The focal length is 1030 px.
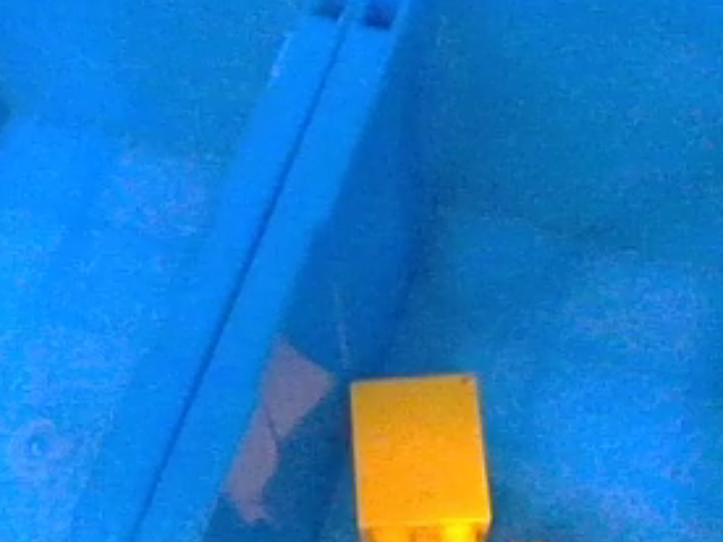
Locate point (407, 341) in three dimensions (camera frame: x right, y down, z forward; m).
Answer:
(0.013, 0.021, 0.302)

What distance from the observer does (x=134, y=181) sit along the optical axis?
0.334 metres

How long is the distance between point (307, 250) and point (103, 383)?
0.131m

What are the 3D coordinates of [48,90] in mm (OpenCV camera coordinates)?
(-102, -59, 332)

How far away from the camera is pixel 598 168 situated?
0.285 m

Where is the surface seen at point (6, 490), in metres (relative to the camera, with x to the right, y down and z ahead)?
(-0.103, 0.064, 0.285)

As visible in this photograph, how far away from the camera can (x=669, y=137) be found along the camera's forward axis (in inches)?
10.47

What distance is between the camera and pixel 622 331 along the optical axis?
301mm

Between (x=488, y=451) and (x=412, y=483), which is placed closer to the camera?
(x=412, y=483)

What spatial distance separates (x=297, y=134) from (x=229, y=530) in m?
0.079

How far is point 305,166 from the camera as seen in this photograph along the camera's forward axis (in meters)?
0.203

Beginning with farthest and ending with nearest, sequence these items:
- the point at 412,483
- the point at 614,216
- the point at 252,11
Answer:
the point at 614,216 → the point at 252,11 → the point at 412,483

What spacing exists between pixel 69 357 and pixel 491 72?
14.8 cm

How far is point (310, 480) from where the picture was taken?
243 millimetres

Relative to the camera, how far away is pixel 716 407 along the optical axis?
11.36 inches

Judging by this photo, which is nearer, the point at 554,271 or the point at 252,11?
the point at 252,11

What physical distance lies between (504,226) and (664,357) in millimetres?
60

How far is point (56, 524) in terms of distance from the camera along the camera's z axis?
0.280 metres

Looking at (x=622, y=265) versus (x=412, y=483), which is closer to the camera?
(x=412, y=483)

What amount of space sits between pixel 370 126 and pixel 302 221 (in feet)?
0.094

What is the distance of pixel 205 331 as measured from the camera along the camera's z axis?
18.6 cm

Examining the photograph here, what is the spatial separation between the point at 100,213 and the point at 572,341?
5.99 inches

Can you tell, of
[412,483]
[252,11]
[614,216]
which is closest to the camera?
[412,483]
